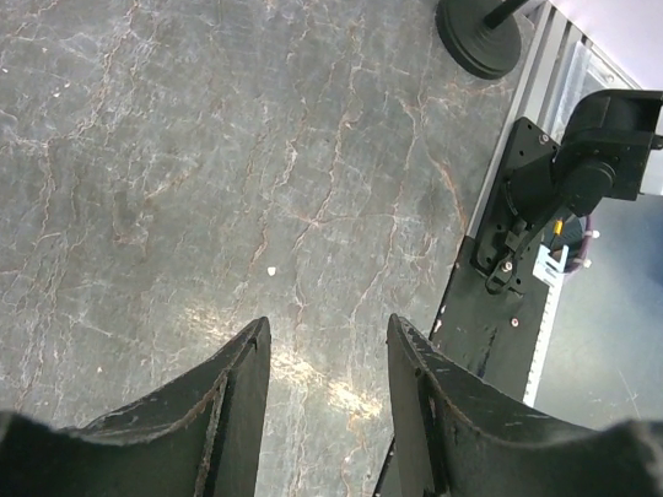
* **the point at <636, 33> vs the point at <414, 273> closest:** point at <414, 273>
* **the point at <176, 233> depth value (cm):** 34.6
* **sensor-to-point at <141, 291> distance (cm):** 32.6
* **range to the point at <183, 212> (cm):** 35.2
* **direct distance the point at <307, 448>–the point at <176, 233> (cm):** 18.3
